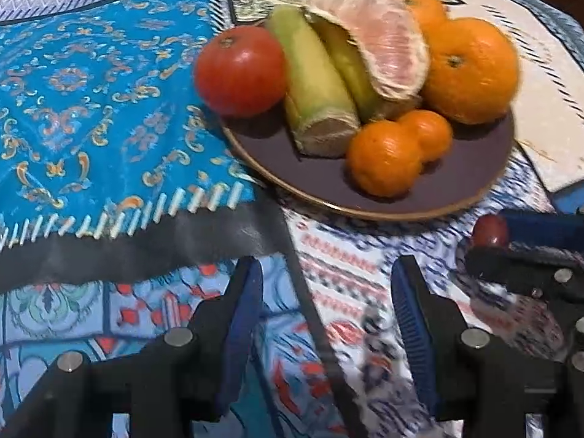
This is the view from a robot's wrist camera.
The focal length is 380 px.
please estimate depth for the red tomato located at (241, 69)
17.4 cm

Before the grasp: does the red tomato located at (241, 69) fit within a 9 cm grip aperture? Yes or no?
yes

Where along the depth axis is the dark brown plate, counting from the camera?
20.6 cm

